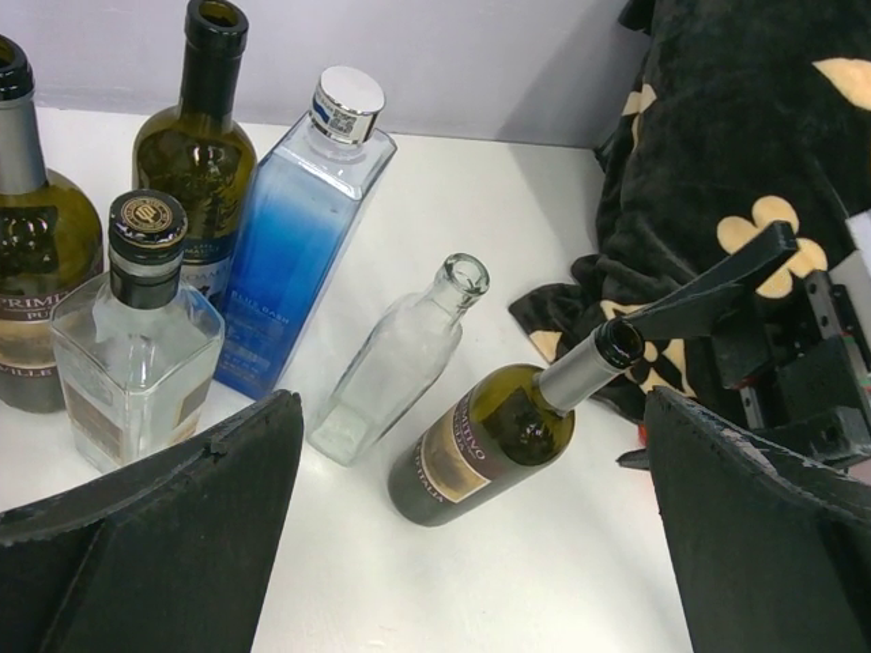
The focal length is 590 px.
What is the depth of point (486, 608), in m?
0.51
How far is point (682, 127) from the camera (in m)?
0.65
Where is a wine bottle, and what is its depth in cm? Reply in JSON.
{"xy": [504, 434], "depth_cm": 38.3}
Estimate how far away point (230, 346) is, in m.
0.45
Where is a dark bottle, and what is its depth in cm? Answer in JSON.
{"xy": [195, 157], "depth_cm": 35.4}
